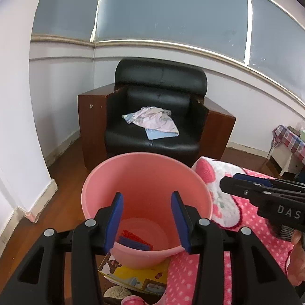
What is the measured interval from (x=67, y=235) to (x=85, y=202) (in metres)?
0.130

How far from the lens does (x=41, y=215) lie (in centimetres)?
58.6

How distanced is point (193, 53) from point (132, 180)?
1314 millimetres

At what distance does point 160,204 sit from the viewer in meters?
0.343

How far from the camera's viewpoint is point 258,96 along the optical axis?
1.210m

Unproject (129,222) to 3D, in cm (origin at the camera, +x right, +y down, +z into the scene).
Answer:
(-6.8, 20.4, 38.4)

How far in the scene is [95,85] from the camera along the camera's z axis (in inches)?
53.48

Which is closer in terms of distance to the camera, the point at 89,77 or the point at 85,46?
the point at 85,46

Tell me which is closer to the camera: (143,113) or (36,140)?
(36,140)

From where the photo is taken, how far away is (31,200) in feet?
1.760

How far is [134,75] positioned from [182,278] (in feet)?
4.205

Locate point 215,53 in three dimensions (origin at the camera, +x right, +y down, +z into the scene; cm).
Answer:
(59.8, -94.3, 104.0)

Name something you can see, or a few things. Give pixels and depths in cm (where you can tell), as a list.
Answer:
- blue net (135, 244)
- pink bucket (146, 188): 33.4 cm
- black armchair (161, 112): 95.9 cm
- picture book (135, 275): 26.8 cm
- wooden floor (32, 225): 50.9 cm

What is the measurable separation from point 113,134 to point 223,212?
2.220 feet

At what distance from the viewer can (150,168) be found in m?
0.323

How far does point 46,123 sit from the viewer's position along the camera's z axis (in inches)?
33.80

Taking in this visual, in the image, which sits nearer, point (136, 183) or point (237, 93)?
point (136, 183)

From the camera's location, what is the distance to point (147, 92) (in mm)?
1115
